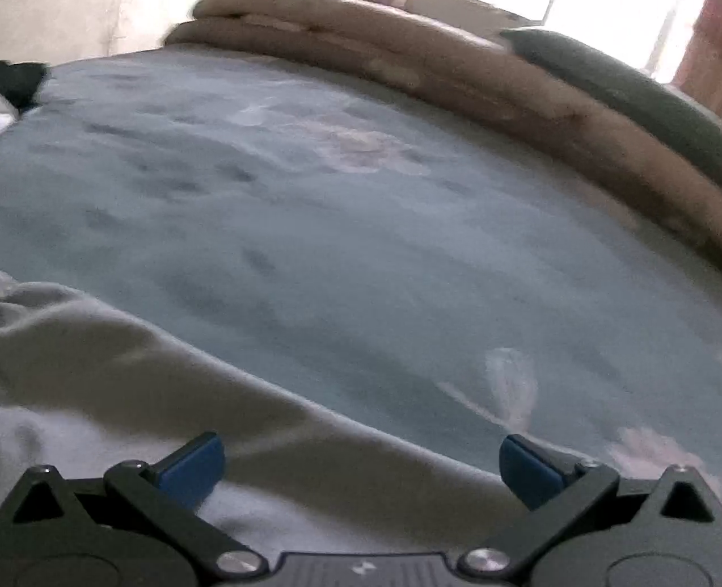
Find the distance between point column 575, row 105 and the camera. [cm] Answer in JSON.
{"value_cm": 70.4}
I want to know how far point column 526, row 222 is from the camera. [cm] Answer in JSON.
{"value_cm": 42.6}
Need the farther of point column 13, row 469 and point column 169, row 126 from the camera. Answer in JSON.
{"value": "point column 169, row 126"}
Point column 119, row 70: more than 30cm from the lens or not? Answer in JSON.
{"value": true}
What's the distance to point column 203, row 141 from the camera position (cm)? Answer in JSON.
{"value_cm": 37.6}
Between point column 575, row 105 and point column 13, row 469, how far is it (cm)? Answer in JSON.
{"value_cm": 92.9}
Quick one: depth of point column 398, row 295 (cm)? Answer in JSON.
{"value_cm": 25.8}
